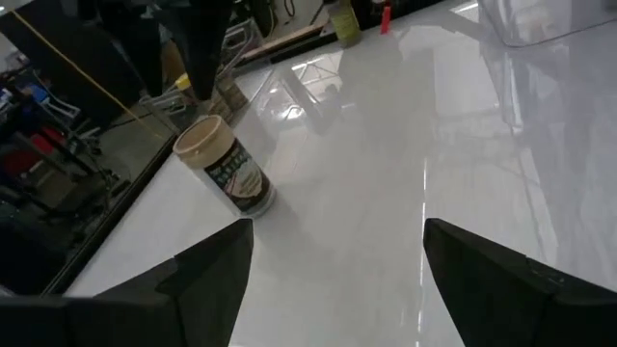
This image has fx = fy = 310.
range to the tan-lidded jar seen at 224,177 - 31.4 cm
real distance pixel 454,178 to the tan-lidded jar seen at 224,177 - 21.6 cm
nearer the camera, pixel 311,28 or pixel 424,19 - pixel 424,19
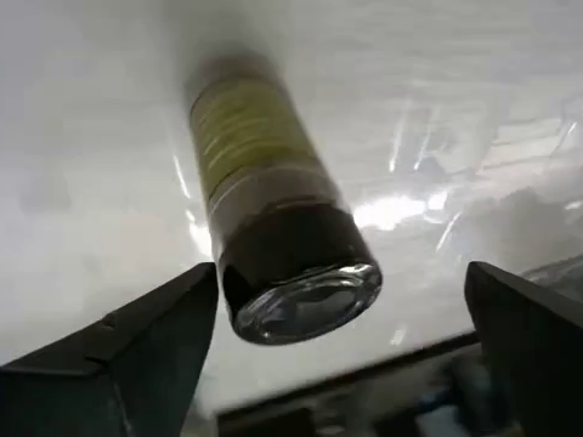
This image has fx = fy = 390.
range to the lid seen at 296,285 - 9.5 cm
real distance pixel 391,223 to the lid seen at 296,285 - 19.9 cm
nearer the camera, pixel 391,223 or pixel 446,301 - pixel 391,223
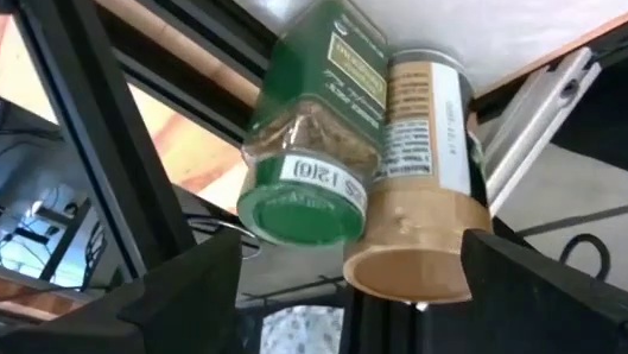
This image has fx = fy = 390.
range to pixel 277,200 - 12.4 cm
real distance the tan-lidded jar seen at 422,174 to pixel 141,208 - 9.9 cm
nearer the camera, the green-lidded jar seen at 314,126 or pixel 316,288 - the green-lidded jar seen at 314,126
